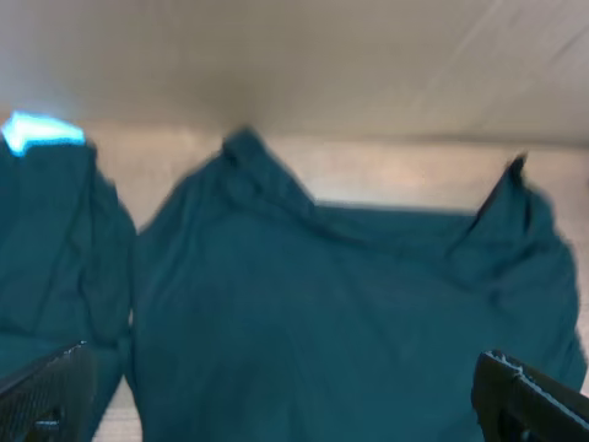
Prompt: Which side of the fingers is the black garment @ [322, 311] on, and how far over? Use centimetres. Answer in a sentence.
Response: The left-right offset of the black garment @ [322, 311] with respect to the end effector is 4.7 cm to the right.

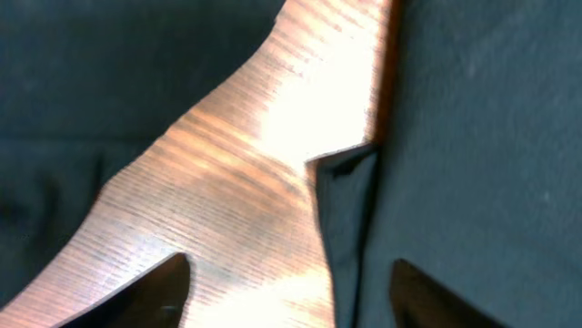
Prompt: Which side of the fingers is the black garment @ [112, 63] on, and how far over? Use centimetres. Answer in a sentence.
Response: The left-right offset of the black garment @ [112, 63] with respect to the end effector is 7.3 cm to the left.

